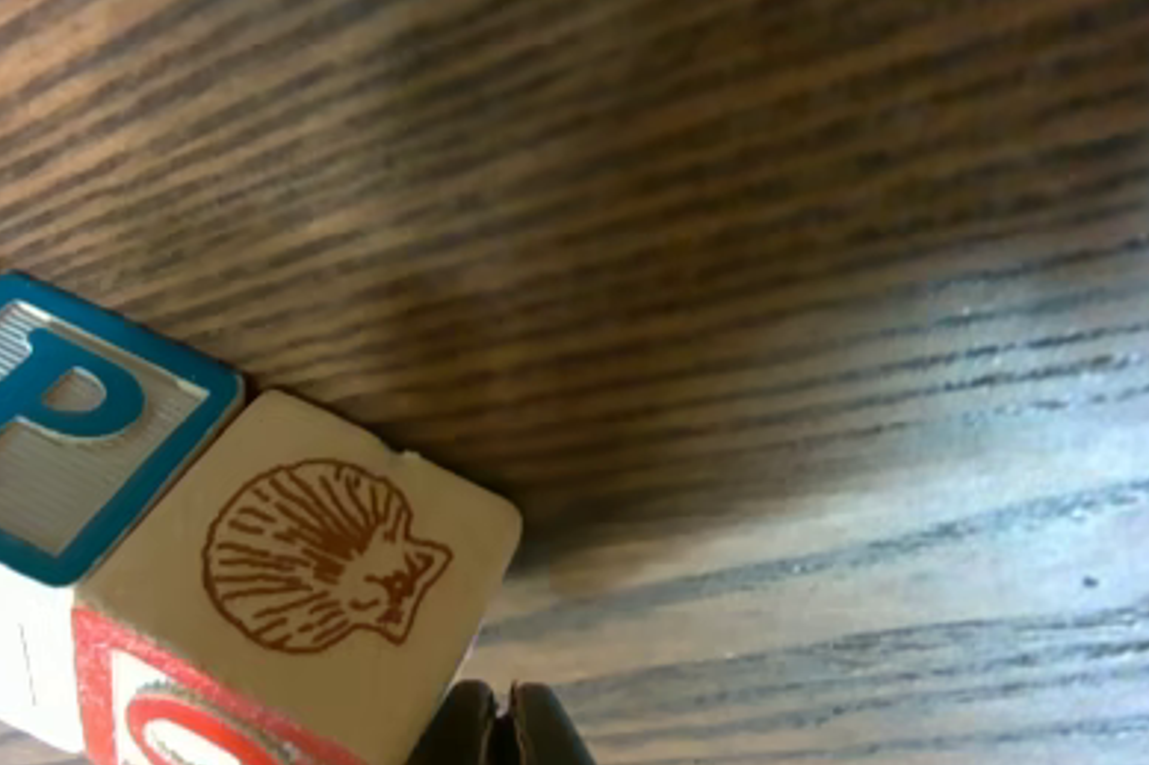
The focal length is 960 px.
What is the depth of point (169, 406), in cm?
9.4
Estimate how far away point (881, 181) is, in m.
0.066
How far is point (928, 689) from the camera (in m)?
0.094
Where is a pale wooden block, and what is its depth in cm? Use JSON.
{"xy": [282, 604], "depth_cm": 8.3}
